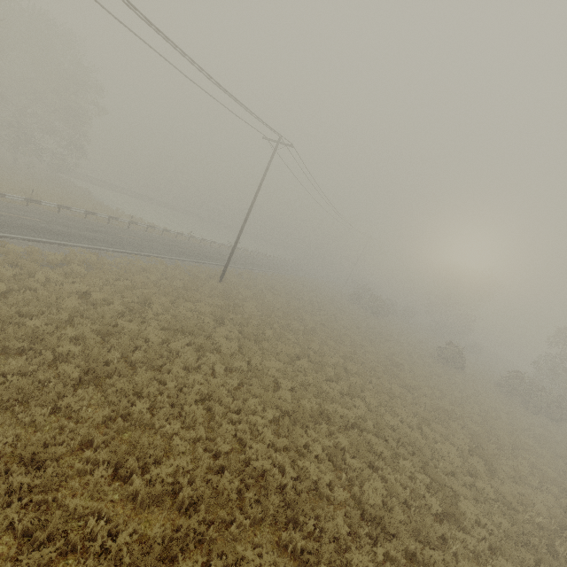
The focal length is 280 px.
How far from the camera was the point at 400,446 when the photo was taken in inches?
472

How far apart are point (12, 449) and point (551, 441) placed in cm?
2938

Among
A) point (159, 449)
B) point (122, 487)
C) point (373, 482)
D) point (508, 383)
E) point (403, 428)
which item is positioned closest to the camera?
point (122, 487)

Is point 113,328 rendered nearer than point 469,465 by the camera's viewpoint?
Yes

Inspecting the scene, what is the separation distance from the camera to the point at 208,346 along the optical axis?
12523mm

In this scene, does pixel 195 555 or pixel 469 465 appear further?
pixel 469 465

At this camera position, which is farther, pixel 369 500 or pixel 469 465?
pixel 469 465

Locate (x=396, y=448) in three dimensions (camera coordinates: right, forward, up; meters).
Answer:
(4.47, 11.22, -6.54)

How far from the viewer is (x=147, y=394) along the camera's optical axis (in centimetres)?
832

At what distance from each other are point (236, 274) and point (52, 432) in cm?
2224

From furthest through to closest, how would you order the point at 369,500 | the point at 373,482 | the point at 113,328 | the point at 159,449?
the point at 113,328, the point at 373,482, the point at 369,500, the point at 159,449

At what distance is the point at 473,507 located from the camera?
32.0ft

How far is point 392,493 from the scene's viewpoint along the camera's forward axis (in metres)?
8.85

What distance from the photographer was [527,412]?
24.8 m

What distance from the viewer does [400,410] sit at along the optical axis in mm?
14164

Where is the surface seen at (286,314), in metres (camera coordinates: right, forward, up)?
(0.24, 22.31, -2.41)

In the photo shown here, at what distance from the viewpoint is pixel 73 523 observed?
184 inches

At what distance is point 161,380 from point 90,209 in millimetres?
25125

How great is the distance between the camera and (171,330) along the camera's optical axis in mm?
12812
